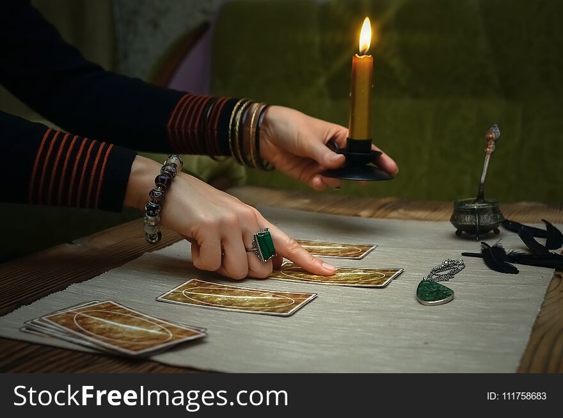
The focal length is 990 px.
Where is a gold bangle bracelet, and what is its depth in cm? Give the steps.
Location: (254, 135)
Endpoints: (252, 167), (259, 103)
Apparent size = √((259 - 252)² + (167 - 103)²) = 64 px
Real size ≈ 6.4 cm
Depth = focal length × real size / apparent size = 990 × 6.4 / 64 = 99.0 cm
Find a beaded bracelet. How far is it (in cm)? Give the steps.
Location: (159, 198)
Endpoints: (146, 241), (173, 153)
Apparent size = √((173 - 146)² + (241 - 153)²) = 92 px
Real size ≈ 7.2 cm
Depth = focal length × real size / apparent size = 990 × 7.2 / 92 = 77.5 cm
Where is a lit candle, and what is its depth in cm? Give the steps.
Location: (361, 88)
Endpoints: (359, 139), (366, 17)
Apparent size = √((366 - 359)² + (139 - 17)²) = 122 px
Real size ≈ 10.8 cm
Depth = focal length × real size / apparent size = 990 × 10.8 / 122 = 87.6 cm
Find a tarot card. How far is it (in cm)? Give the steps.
Location: (121, 328)
Endpoints: (43, 317), (204, 335)
Apparent size = √((204 - 43)² + (335 - 317)²) = 162 px
Real size ≈ 11.2 cm
Depth = focal length × real size / apparent size = 990 × 11.2 / 162 = 68.4 cm
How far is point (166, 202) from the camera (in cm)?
77.2
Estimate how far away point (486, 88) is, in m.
1.246
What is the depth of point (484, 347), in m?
0.657
